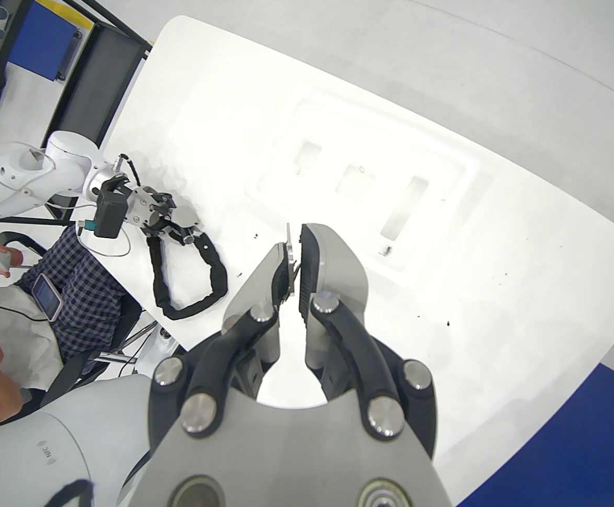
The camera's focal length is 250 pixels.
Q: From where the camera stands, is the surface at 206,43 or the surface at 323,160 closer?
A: the surface at 323,160
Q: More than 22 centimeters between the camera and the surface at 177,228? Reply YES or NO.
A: YES
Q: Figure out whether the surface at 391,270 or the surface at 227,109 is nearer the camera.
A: the surface at 391,270
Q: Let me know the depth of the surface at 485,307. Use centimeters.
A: about 36.3 centimeters
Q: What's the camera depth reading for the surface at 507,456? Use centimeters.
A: about 36.1 centimeters
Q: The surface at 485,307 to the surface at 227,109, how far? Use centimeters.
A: about 56.6 centimeters
